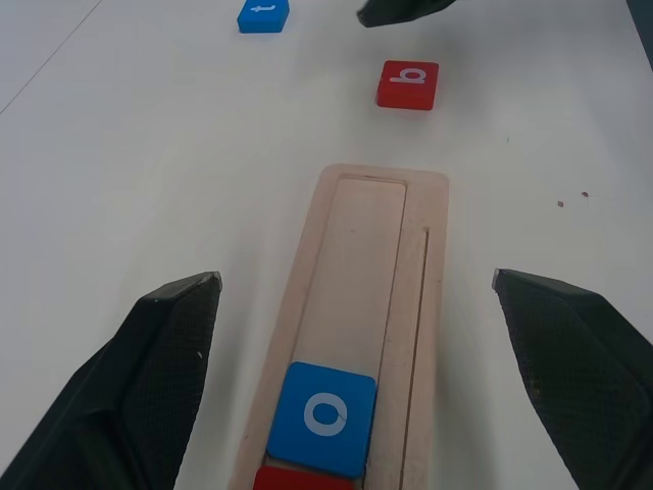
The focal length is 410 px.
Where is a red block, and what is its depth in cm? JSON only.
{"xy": [406, 86], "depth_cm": 21.7}
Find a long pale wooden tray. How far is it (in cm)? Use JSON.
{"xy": [359, 311], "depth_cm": 13.8}
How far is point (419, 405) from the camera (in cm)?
11.8
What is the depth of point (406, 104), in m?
0.220
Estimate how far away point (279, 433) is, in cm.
11.1
